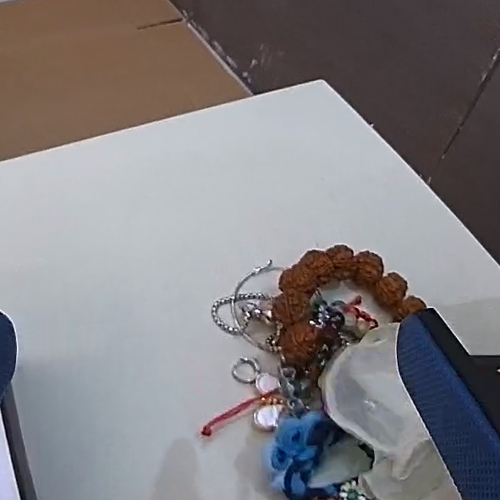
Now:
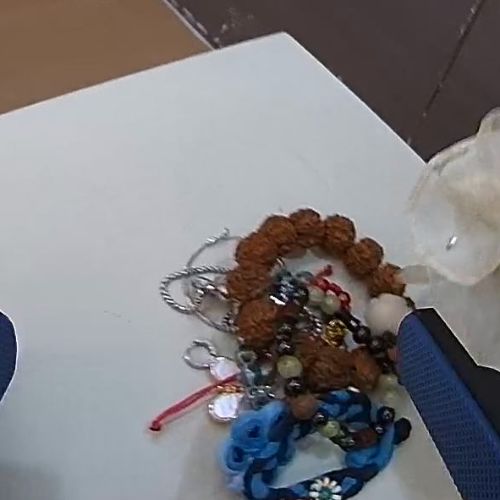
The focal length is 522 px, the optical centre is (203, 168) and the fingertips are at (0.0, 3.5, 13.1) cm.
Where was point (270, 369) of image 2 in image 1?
[308, 384]
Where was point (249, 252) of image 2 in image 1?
[291, 281]
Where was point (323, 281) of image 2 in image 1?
[354, 309]
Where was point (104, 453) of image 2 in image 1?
[158, 454]
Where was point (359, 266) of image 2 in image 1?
[386, 297]
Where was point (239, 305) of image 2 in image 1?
[281, 328]
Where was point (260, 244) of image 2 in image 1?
[302, 274]
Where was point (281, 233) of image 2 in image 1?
[320, 265]
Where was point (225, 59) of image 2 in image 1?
[264, 104]
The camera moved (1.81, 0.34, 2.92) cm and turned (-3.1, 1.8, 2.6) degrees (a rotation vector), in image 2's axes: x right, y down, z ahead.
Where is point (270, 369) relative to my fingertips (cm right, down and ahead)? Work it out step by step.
Same point in image 1: (308, 384)
Lens distortion: too large to triangulate
Estimated depth ≈ 19.7 cm
Right of the camera ≈ 2.7 cm
Down from the camera ≈ 8.0 cm
From the fingertips = (right, down, depth) - fingertips = (2.7, 8.0, 19.7) - (0.0, 3.5, 13.1) = (2.7, 4.5, 6.6) cm
Is that point where the fingertips would close? no
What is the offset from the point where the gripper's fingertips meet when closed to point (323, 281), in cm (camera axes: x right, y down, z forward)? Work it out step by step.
Same point in image 1: (354, 309)
Lens distortion: too large to triangulate
Estimated depth ≈ 22.8 cm
Right of the camera ≈ 5.4 cm
Down from the camera ≈ 5.1 cm
From the fingertips = (right, down, depth) - fingertips = (5.4, 5.1, 22.8) - (0.0, 3.5, 13.1) = (5.4, 1.6, 9.7) cm
Is that point where the fingertips would close? no
